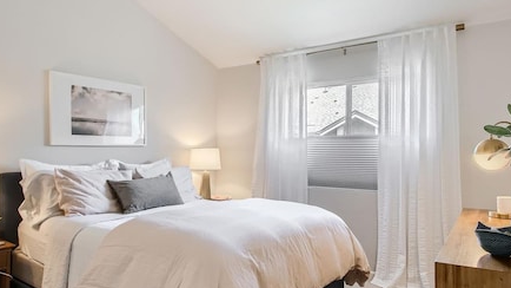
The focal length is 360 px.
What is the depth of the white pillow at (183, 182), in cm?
353.1
